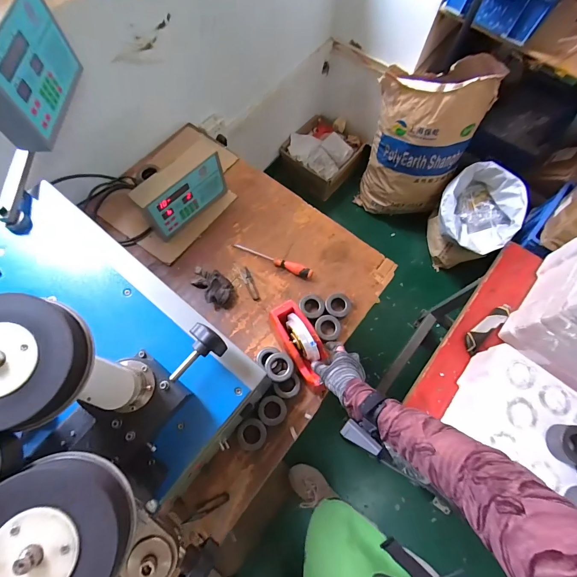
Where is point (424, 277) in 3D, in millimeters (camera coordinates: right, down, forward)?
(664, -55, 1547)

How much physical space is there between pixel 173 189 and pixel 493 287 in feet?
2.710

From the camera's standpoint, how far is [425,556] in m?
1.079

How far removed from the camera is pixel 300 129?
5.193ft

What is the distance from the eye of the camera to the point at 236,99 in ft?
3.510

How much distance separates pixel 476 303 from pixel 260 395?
1.800ft

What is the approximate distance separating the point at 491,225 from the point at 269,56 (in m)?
1.091

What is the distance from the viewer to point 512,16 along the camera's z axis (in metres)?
0.923

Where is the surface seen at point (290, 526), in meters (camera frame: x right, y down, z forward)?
(0.007, 0.842, 1.123)

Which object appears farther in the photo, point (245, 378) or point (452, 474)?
point (245, 378)

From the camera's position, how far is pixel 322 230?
2.835 ft

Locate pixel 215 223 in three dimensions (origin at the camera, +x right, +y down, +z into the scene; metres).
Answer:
(-0.199, -0.177, 0.866)

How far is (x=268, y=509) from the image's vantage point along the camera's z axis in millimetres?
1160

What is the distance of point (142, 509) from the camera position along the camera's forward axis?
376mm

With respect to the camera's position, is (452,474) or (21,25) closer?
(452,474)

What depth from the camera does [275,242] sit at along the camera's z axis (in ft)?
2.818

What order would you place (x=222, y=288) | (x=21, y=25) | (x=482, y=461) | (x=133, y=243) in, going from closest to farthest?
(x=482, y=461), (x=21, y=25), (x=222, y=288), (x=133, y=243)

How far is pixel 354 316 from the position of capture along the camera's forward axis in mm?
792

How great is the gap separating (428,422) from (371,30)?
1423 millimetres

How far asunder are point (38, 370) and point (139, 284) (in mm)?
271

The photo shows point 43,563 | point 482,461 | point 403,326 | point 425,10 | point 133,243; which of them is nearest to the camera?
point 43,563

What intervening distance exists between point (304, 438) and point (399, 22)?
5.251ft

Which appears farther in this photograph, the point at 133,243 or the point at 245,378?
the point at 133,243
